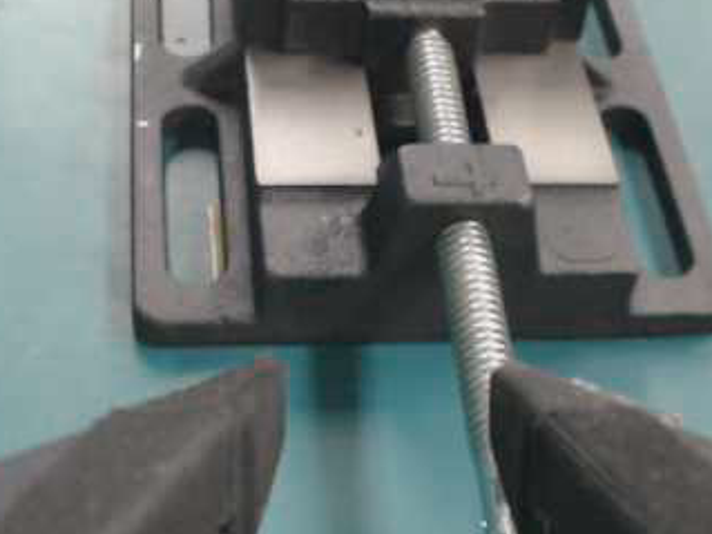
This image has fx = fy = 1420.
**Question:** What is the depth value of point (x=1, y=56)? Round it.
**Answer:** approx. 45 cm

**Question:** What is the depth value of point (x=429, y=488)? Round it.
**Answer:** approx. 36 cm

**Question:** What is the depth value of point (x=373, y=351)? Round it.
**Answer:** approx. 39 cm

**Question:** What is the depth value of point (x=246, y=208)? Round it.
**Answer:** approx. 40 cm

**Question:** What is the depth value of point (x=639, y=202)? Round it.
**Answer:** approx. 44 cm

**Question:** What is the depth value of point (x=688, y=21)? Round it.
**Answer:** approx. 51 cm

